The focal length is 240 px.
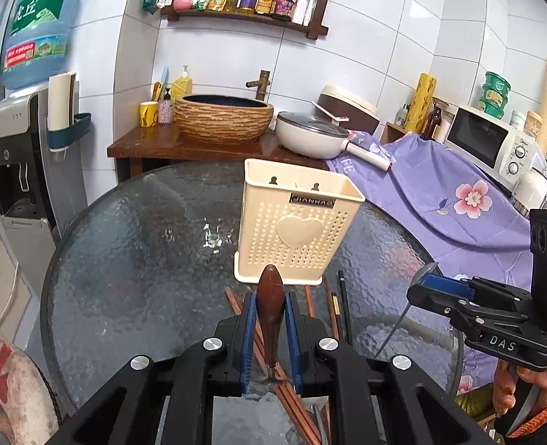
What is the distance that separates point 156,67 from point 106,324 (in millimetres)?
1150

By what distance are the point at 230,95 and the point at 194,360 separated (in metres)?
1.192

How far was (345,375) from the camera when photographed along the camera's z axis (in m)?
0.056

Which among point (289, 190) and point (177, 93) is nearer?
point (289, 190)

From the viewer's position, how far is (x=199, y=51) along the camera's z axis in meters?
0.880

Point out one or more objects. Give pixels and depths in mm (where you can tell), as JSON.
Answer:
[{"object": "white pan", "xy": [311, 134], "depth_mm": 766}, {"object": "microwave", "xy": [487, 142]}, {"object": "basin sink", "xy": [223, 116], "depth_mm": 705}, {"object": "cream perforated utensil holder", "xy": [296, 232], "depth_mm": 287}, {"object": "purple flowered cloth", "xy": [440, 193], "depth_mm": 776}, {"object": "round glass table", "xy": [135, 271]}]

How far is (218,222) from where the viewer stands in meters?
0.437

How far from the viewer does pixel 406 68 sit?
1.007 metres

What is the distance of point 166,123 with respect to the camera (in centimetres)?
94.3

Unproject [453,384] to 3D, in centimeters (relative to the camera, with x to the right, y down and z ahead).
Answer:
(27.9, 24.2, 22.4)

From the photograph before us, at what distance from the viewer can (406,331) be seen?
0.307 m

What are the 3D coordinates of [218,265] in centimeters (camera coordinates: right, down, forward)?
(-8.2, 6.4, 35.0)

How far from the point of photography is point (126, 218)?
38.7cm

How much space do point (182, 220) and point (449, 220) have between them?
0.839m

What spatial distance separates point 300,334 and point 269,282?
40 millimetres

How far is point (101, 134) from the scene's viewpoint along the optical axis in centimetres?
66.8

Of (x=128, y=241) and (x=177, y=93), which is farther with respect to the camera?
(x=177, y=93)

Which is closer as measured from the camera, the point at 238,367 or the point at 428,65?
the point at 238,367
